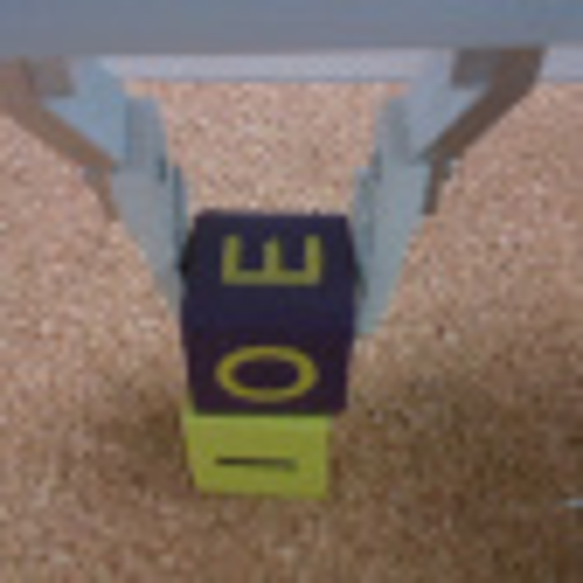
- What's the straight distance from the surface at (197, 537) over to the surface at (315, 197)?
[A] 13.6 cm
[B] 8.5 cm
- A
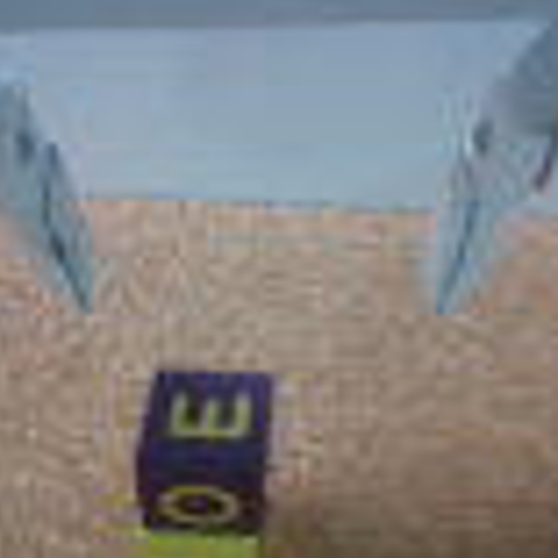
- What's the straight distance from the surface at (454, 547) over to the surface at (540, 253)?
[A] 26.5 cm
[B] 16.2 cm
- B
